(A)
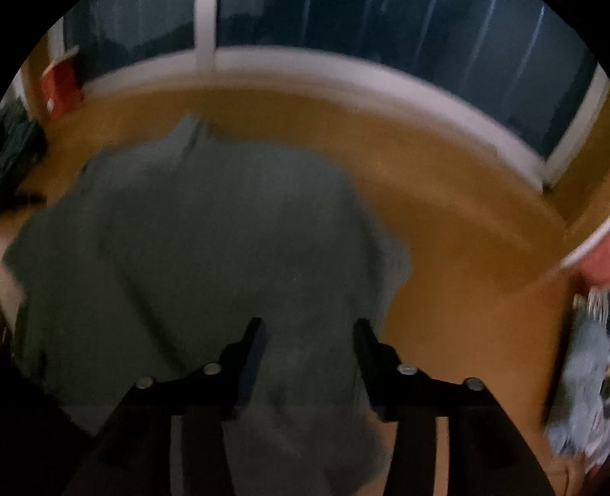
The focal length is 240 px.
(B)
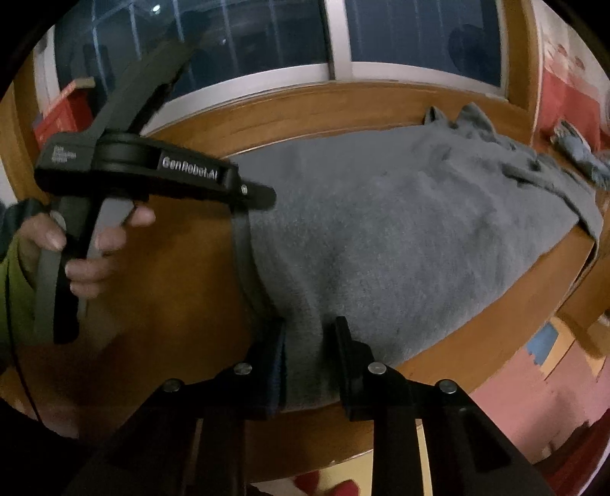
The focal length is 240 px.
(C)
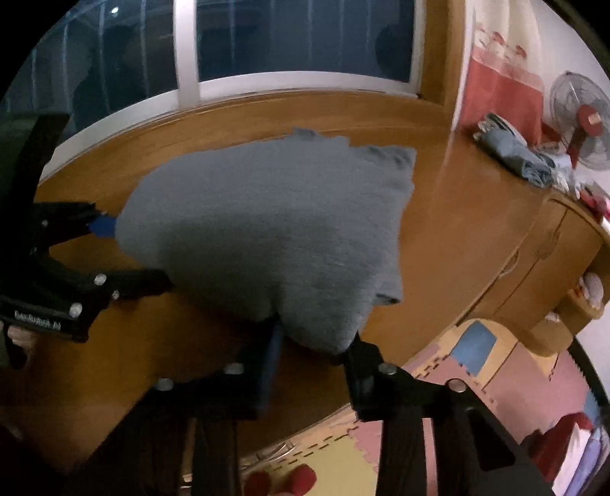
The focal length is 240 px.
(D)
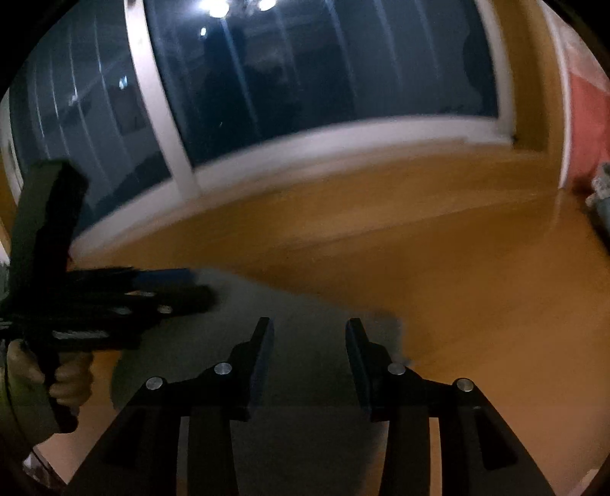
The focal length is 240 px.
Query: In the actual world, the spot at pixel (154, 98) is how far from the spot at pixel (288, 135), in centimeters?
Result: 24.5 cm
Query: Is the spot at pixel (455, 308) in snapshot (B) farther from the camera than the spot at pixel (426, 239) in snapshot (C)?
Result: No
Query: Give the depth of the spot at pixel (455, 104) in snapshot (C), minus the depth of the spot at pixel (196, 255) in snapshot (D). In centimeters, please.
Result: 21.2 cm
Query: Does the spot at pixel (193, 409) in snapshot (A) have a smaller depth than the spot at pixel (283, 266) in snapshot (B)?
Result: Yes
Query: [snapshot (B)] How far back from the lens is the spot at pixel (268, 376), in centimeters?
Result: 8.0 cm
